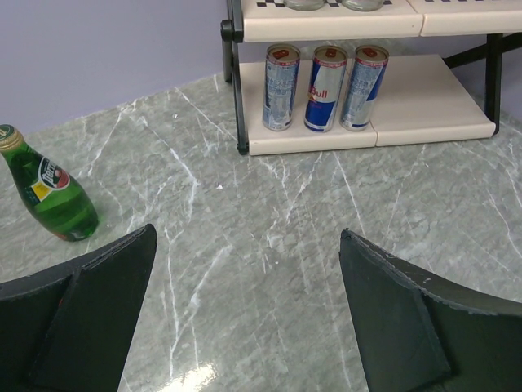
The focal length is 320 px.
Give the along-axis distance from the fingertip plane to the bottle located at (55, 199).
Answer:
Around 16.2 cm.
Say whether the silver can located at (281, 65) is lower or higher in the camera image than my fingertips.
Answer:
Higher.
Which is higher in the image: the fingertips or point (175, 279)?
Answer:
The fingertips.
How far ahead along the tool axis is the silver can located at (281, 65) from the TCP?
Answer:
Around 36.5 cm.
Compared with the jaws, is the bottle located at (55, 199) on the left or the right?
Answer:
Left.
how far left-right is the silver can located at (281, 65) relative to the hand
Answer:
Right: 3.3 cm.
